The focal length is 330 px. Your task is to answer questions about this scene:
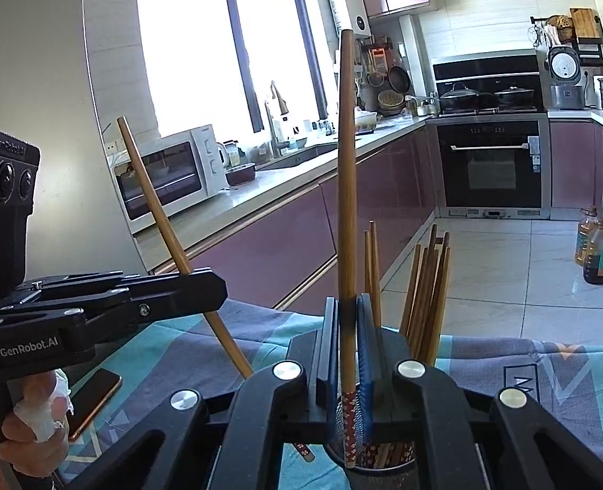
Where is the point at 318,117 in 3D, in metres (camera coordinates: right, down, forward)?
(0.109, -0.944, 2.333)

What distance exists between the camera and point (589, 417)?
0.616 ft

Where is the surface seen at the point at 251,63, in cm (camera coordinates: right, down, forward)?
(-33.3, -107.8, 175.4)

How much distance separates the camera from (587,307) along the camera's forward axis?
1077 millimetres

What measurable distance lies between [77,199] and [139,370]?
12.54 inches

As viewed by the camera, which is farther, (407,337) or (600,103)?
(600,103)

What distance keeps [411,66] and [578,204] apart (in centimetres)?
175.9

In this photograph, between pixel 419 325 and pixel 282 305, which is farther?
pixel 282 305

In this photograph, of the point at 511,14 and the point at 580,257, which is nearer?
the point at 580,257

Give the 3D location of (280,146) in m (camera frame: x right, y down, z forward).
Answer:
(-0.119, -0.523, 1.711)

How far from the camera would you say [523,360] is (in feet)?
0.932

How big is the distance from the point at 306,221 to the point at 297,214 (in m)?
0.060

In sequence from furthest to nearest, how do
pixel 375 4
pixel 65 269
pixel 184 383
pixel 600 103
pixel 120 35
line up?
pixel 375 4 > pixel 600 103 > pixel 120 35 > pixel 65 269 > pixel 184 383

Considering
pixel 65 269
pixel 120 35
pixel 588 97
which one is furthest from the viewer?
pixel 588 97

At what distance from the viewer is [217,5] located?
147.8cm

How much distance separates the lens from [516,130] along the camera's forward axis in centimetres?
175.6

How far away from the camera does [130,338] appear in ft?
1.788

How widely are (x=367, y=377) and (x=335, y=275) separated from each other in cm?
123.6

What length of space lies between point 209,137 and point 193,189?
0.193m

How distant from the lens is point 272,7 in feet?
5.992

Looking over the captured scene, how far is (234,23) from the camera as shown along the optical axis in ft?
5.193

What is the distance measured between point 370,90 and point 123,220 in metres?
2.415

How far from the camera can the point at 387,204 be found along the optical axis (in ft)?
5.672
